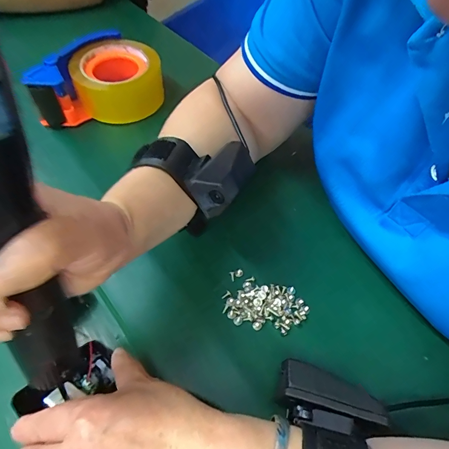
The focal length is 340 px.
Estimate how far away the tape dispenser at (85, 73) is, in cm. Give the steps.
Endpoints: (21, 78), (163, 78)
Physical span ≈ 17.5 cm
Span in the image = 163 - 21 = 142 px
Depth = focal length · physical span / span in the image = 340 · 17.5 / 142 = 41.9 cm
